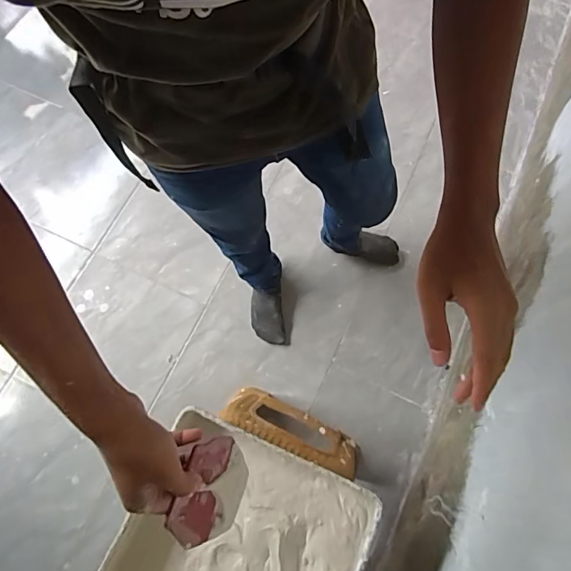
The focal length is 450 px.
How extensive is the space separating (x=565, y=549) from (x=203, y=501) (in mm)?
370

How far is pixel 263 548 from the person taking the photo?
2.421 feet

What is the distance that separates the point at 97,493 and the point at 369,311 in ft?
2.72

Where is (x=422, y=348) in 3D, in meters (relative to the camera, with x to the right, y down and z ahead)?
(0.378, 0.166, 1.232)

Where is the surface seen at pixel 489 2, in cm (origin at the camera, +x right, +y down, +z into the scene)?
(16.1, -22.4, 32.2)

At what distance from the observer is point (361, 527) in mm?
726

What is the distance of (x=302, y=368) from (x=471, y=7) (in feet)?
3.39

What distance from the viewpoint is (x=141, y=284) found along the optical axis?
4.346 feet

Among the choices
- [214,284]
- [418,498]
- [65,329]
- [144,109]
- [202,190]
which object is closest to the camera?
[65,329]

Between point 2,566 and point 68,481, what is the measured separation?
8.15 inches

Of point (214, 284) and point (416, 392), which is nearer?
point (416, 392)

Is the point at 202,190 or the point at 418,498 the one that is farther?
the point at 418,498

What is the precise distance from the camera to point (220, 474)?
0.49m

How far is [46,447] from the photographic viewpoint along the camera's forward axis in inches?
49.03

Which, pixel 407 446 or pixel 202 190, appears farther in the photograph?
pixel 407 446

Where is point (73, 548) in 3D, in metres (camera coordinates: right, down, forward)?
(-0.492, 0.606, 1.167)

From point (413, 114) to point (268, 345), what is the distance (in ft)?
3.04

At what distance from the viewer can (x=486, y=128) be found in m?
0.35

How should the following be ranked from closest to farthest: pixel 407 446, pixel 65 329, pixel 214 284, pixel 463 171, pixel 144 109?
1. pixel 463 171
2. pixel 65 329
3. pixel 144 109
4. pixel 407 446
5. pixel 214 284

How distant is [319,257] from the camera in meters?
1.34

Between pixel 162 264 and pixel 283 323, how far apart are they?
0.40 meters

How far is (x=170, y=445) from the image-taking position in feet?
1.37

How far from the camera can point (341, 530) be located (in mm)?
730
